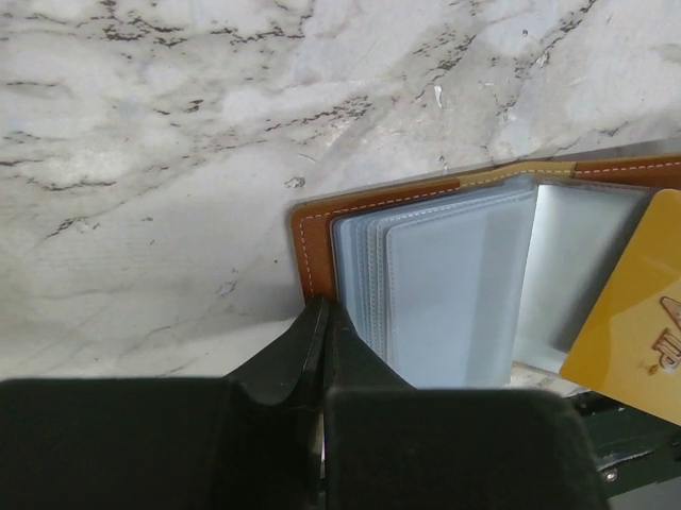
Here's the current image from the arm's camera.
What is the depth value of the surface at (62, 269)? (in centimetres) 12.3 centimetres
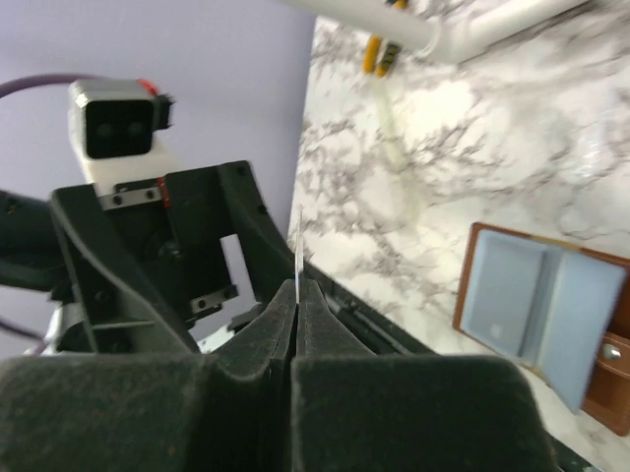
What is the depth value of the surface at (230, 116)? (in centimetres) 70.1 centimetres
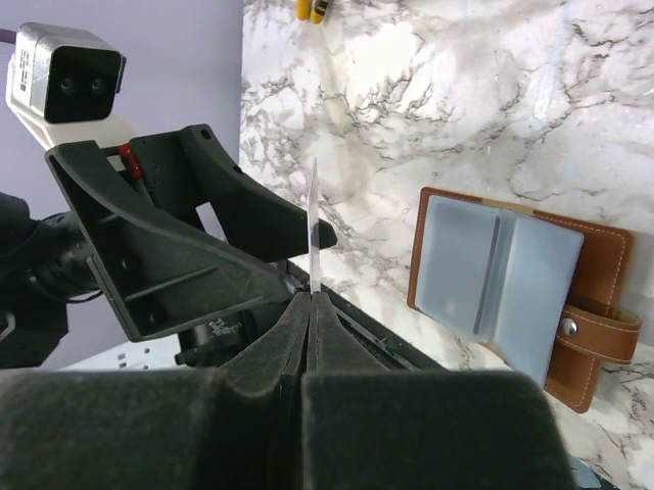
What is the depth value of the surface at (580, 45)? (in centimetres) 21.9 centimetres
